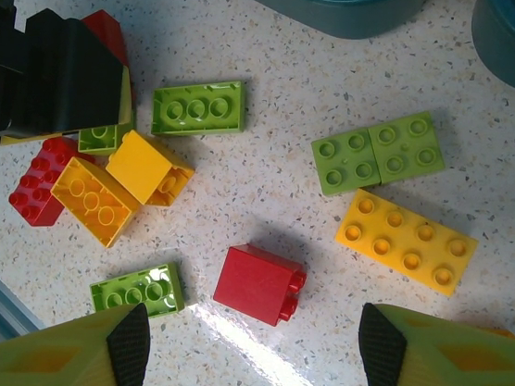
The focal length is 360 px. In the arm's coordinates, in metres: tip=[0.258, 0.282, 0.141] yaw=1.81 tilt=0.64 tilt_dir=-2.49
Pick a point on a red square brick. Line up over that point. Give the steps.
Red square brick: pixel (259, 284)
Where the gripper would land: (316, 270)
Gap right in the image ≈ -0.027 m
Gap up in the image ≈ -0.005 m
Image right, in the arm's axes = (cos(yaw), sin(yaw)) = (cos(1.81), sin(1.81)) = (-0.237, 0.972)
Image up, in the arm's axes = (-sin(yaw), cos(yaw)) = (-0.972, -0.237)
Move = gap right × image right + gap up × image up = -0.027 × (-0.237, 0.972) + (-0.005) × (-0.972, -0.237) = (0.011, -0.025) m
New position = tip + move = (0.258, 0.282) + (0.011, -0.025) = (0.269, 0.257) m
Length of the move = √(0.011² + (-0.025)²) = 0.027 m
Lined up before moving (within 0.02 m)? 0.027 ≥ 0.02, so no
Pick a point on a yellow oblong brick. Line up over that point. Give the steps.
Yellow oblong brick: pixel (407, 240)
Where the gripper would land: (316, 270)
Gap right in the image ≈ 0.049 m
Gap up in the image ≈ 0.019 m
Image right, in the arm's axes = (cos(yaw), sin(yaw)) = (cos(1.81), sin(1.81)) = (-0.237, 0.972)
Image up, in the arm's axes = (-sin(yaw), cos(yaw)) = (-0.972, -0.237)
Move = gap right × image right + gap up × image up = 0.049 × (-0.237, 0.972) + 0.019 × (-0.972, -0.237) = (-0.030, 0.043) m
New position = tip + move = (0.258, 0.282) + (-0.030, 0.043) = (0.228, 0.325) m
Length of the move = √((-0.030)² + 0.043²) = 0.052 m
Lined up before moving (within 0.02 m)? 0.052 ≥ 0.02, so no
